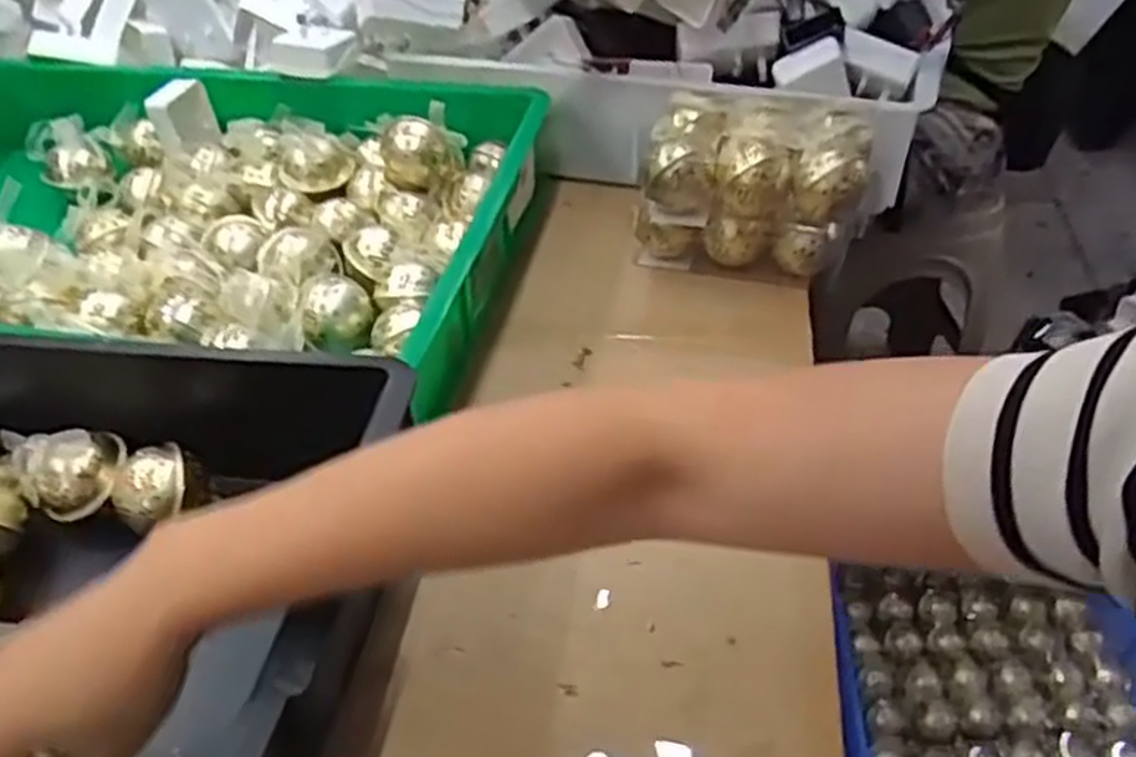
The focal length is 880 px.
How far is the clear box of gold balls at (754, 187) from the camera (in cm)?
70.9
